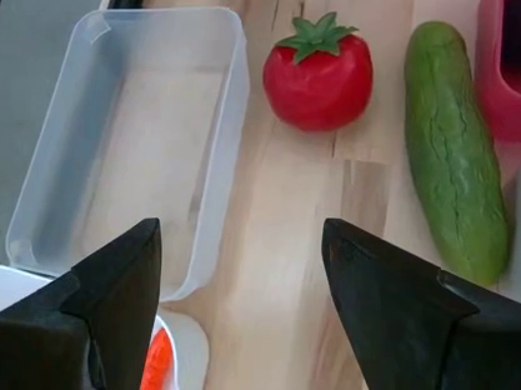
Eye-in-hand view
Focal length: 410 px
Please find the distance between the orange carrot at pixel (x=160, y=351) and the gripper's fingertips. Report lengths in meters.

0.178m, roughly.

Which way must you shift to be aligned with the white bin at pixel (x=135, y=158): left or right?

Left, as far as I can tell.

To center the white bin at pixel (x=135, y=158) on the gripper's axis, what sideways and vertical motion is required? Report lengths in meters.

Move the gripper 0.066m to the left and 0.046m down.

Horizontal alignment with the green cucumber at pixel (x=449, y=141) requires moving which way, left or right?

right

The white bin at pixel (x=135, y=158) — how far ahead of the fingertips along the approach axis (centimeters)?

The white bin at pixel (x=135, y=158): 21.0cm.

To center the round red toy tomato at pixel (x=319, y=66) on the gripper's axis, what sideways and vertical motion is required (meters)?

Shift 0.055m to the right and 0.032m up.

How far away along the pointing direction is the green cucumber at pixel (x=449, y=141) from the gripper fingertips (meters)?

Looks like 0.116m.

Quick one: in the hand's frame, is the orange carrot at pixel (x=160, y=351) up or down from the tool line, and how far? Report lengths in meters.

Move the gripper 0.140m down.

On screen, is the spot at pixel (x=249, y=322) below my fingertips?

Yes.

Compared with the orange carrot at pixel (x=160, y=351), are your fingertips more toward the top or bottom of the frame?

The fingertips are nearer the top of the frame than the orange carrot at pixel (x=160, y=351).

